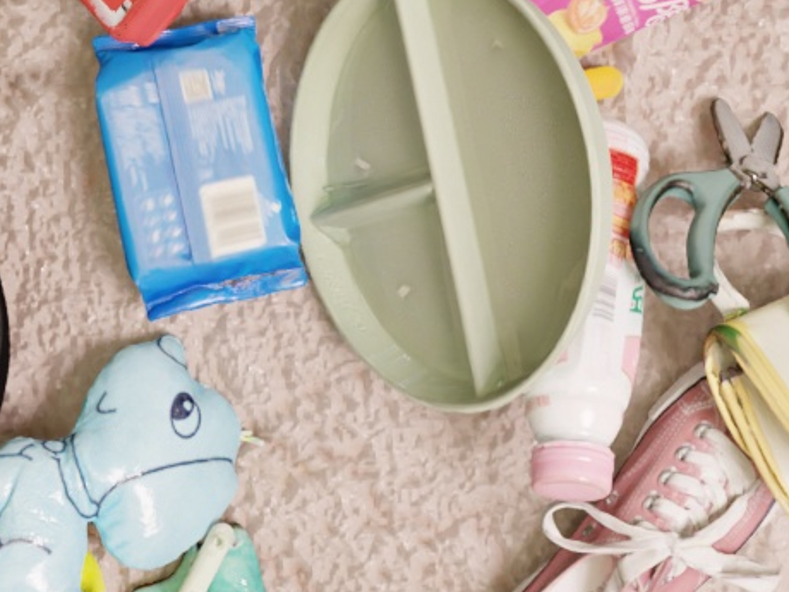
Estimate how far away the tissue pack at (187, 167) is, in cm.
85.0
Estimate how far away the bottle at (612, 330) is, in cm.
81.3
